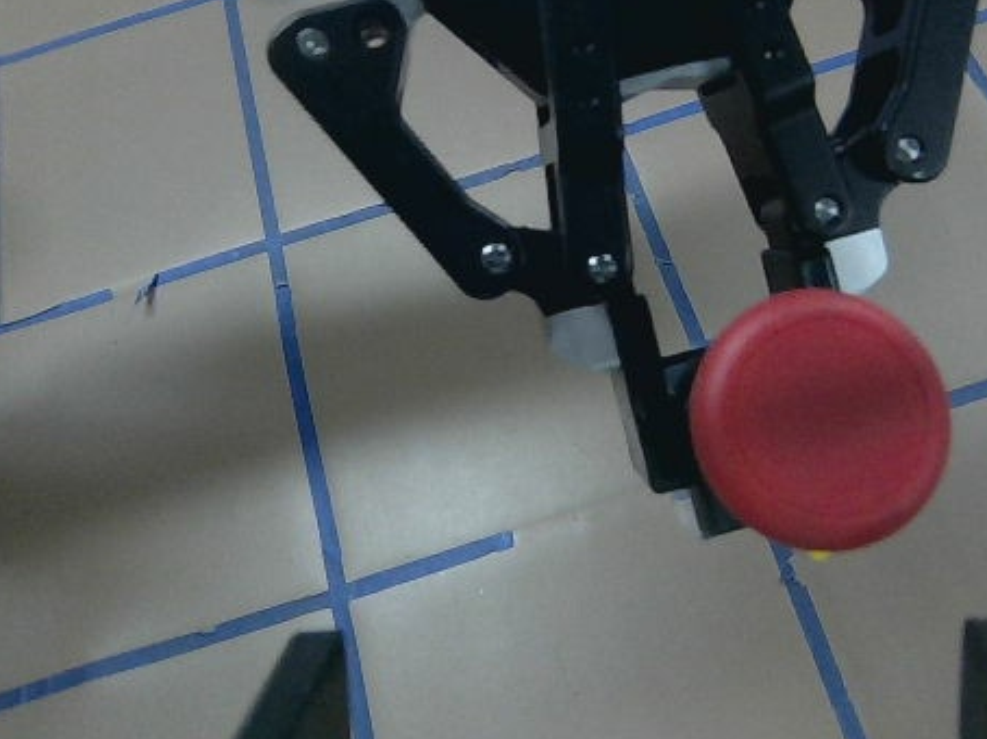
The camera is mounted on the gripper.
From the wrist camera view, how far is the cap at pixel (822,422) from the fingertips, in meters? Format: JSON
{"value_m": 0.046}
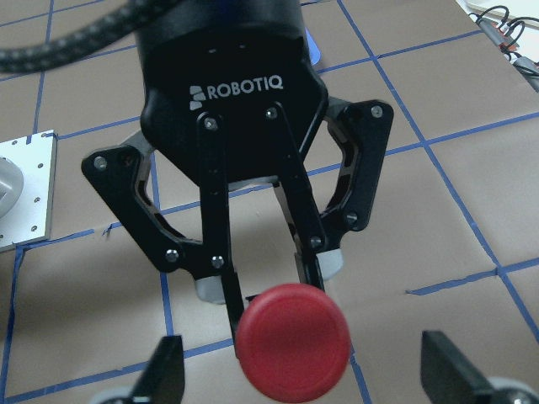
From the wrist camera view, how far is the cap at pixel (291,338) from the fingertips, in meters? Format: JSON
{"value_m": 0.032}
